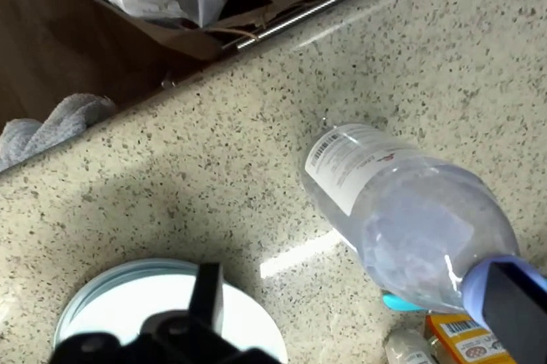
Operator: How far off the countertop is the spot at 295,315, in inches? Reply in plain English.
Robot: It's 0.0 inches up.
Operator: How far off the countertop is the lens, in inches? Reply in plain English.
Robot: The camera is at 16.2 inches.
